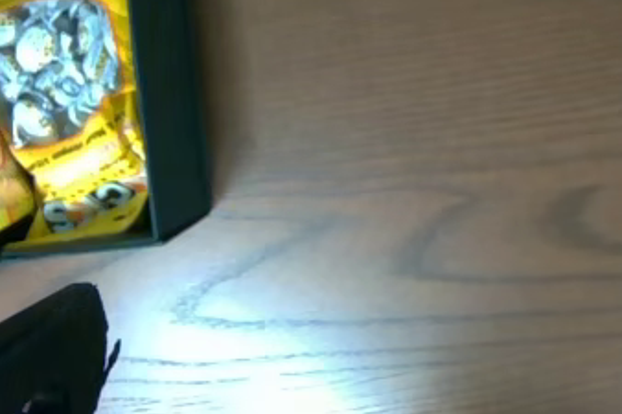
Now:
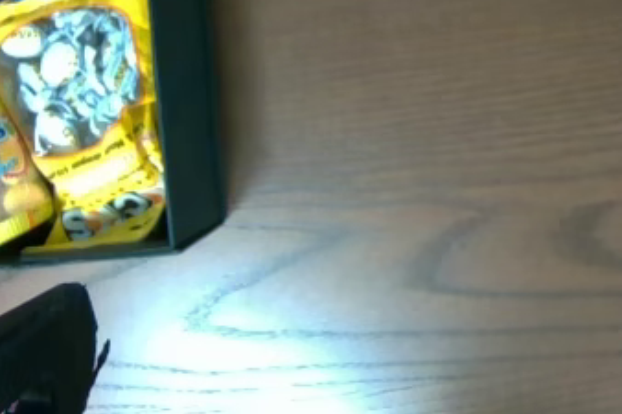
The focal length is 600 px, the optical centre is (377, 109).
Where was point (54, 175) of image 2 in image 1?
[34, 166]
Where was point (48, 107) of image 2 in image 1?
[24, 95]
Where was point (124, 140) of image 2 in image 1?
[105, 129]
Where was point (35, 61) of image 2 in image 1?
[10, 50]
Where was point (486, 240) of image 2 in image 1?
[474, 226]
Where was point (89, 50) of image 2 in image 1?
[65, 37]
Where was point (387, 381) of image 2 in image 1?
[376, 369]
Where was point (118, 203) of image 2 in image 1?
[101, 193]
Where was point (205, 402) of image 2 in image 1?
[193, 393]
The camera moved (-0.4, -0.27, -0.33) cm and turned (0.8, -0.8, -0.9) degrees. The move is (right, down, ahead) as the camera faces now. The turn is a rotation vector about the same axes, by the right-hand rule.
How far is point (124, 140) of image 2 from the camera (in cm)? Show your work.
In image 1: (105, 129)
Lens distortion: small
With the camera's turn undone = (105, 129) rotated by (-0.8, 0.8, 0.9) degrees = (115, 133)
Parallax in x = 115 - 124 = -9 px, too small to triangulate
Depth ~ 30.6 cm
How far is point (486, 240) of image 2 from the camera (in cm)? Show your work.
In image 1: (474, 226)
Lens distortion: small
With the camera's turn undone = (474, 226) rotated by (-0.8, 0.8, 0.9) degrees = (481, 237)
Parallax in x = 481 - 486 = -5 px, too small to triangulate
Depth ~ 36.2 cm
